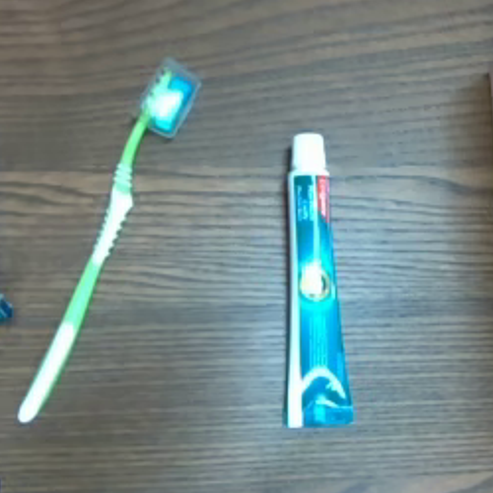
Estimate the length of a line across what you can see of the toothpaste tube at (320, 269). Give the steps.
Actual size ≈ 14.3 cm
Edges: (320, 135), (320, 424)
Size in the image = 424 − 135 = 289 px
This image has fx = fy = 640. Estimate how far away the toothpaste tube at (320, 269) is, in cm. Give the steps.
Distance = focal length × actual size ÷ size in the image = 640 × 14.3 ÷ 289 = 31.7 cm
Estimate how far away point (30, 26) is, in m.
0.330
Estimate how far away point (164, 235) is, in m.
0.322
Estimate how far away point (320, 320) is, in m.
0.312
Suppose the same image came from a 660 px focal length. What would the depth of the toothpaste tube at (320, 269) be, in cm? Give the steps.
Distance = focal length × actual size ÷ size in the image = 660 × 14.3 ÷ 289 = 32.7 cm
